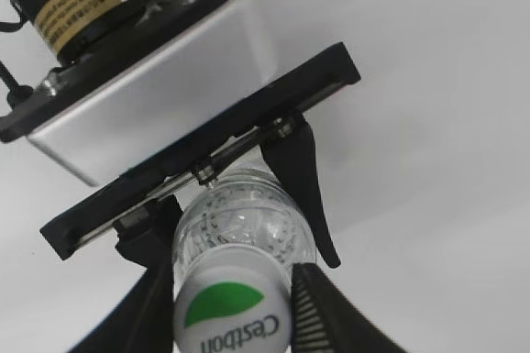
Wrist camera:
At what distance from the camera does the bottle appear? around 6.4 inches
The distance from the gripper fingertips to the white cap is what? around 0.6 inches
